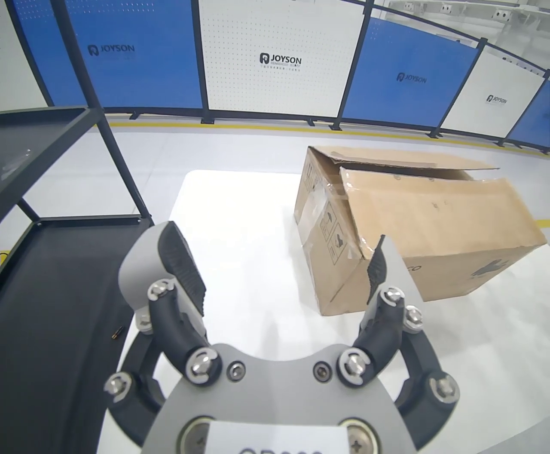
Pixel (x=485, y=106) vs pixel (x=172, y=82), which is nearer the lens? Pixel (x=172, y=82)
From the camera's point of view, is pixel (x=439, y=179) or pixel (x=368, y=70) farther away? Pixel (x=368, y=70)
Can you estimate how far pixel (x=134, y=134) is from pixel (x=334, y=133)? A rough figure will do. Approx. 7 ft
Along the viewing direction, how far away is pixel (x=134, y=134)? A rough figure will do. Approx. 6 ft
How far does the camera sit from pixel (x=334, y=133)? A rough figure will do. Approx. 8 ft
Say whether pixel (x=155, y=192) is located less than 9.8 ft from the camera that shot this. Yes
